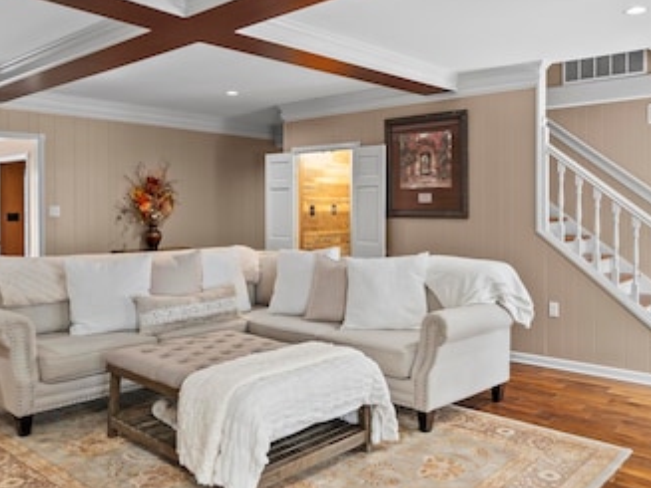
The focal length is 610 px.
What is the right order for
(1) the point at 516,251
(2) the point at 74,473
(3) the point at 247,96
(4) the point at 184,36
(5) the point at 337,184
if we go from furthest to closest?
(5) the point at 337,184
(3) the point at 247,96
(1) the point at 516,251
(4) the point at 184,36
(2) the point at 74,473

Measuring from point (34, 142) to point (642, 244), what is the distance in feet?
19.8

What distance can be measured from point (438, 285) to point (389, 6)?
1.93 m

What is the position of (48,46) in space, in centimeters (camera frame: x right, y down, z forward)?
(-204, -147, 445)

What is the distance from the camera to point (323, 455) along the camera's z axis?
9.85ft

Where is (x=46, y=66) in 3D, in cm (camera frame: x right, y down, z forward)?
(-213, -137, 462)

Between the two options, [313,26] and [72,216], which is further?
[72,216]

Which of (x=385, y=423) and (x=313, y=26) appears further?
(x=313, y=26)

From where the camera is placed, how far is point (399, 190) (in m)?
5.91

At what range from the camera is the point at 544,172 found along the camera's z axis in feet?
16.1

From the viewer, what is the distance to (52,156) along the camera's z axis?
6382 mm

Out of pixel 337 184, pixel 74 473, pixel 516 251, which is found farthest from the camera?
pixel 337 184

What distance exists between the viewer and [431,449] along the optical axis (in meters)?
3.31

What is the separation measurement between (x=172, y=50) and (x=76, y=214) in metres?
3.06

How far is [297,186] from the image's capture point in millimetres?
6737

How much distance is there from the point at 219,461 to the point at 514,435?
5.61ft

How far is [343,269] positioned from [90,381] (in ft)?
5.78

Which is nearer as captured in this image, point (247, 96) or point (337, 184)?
point (247, 96)

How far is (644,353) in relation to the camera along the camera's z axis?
445cm

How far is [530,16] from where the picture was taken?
11.8 ft

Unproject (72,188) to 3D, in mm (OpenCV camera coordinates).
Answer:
(-2690, -614, 6552)

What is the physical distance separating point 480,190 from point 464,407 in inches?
82.1

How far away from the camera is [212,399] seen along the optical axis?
2.78 m
